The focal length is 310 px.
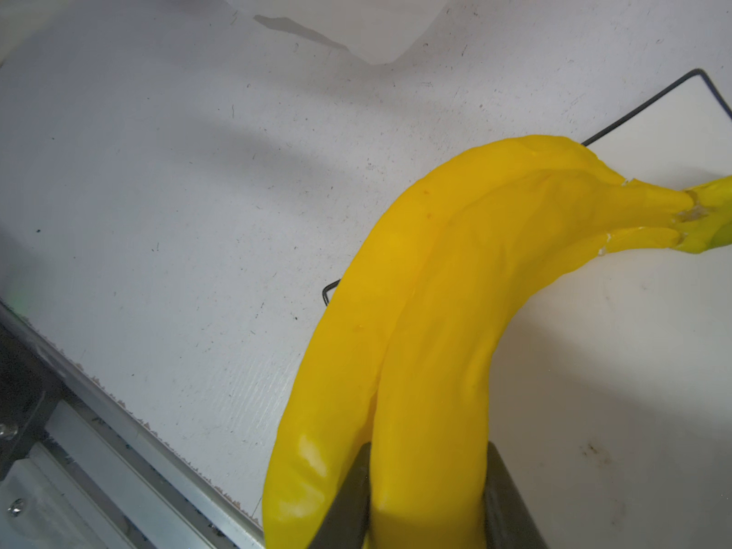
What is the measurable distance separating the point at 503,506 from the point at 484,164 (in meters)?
0.098

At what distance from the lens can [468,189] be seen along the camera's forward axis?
107 mm

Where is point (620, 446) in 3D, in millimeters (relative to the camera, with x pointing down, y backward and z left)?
(69, -119, -109)

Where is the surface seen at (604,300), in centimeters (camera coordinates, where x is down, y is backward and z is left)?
(1.2, -13.3, -11.3)

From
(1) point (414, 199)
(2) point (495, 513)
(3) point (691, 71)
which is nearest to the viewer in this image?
(2) point (495, 513)

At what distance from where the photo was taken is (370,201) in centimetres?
19.3

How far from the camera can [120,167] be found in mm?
289

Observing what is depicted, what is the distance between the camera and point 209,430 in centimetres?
19.7

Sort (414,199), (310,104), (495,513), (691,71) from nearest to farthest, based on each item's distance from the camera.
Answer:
(495,513) → (414,199) → (691,71) → (310,104)

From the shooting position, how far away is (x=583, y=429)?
12.5cm

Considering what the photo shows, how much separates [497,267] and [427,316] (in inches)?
1.04

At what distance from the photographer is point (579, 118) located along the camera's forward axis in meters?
0.158

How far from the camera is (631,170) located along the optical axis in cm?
14.0

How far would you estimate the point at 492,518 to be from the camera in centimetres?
6.3

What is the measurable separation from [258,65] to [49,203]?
0.729ft

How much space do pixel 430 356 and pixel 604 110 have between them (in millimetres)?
174

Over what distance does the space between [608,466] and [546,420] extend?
0.093ft

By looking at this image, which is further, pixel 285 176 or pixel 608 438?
pixel 285 176

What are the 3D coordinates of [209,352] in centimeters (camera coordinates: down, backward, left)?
(4.6, -21.1, 9.8)

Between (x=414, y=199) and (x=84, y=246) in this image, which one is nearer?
(x=414, y=199)

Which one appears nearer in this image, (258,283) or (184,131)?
(258,283)

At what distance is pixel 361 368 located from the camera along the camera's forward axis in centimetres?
9.1

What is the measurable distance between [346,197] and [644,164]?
0.163m
